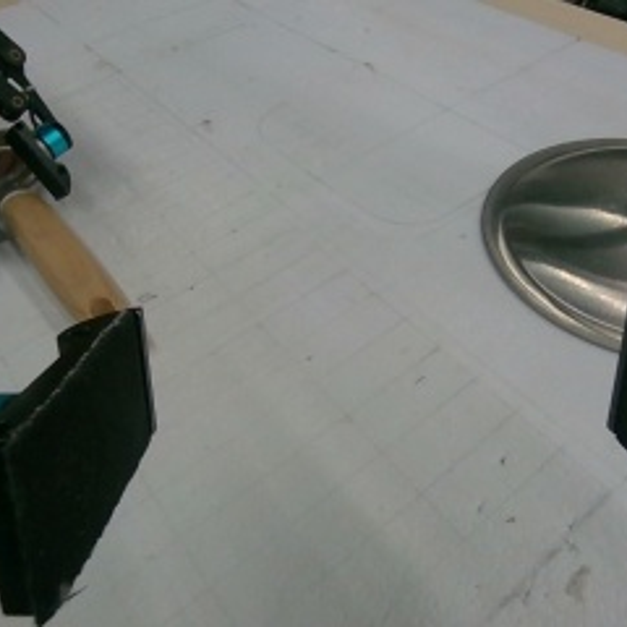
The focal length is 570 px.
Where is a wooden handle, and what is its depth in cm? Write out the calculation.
Location: (77, 278)
Edge pixels: (39, 273), (83, 240)
Span in pixels = √((83 − 39)² + (273 − 240)²) = 55 px
True span ≈ 2.4 cm
Depth = focal length × true span ÷ span in pixels = 570 × 2.4 ÷ 55 = 24.9 cm
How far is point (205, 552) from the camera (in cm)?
17.9
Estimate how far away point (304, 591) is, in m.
0.169
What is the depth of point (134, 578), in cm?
17.5
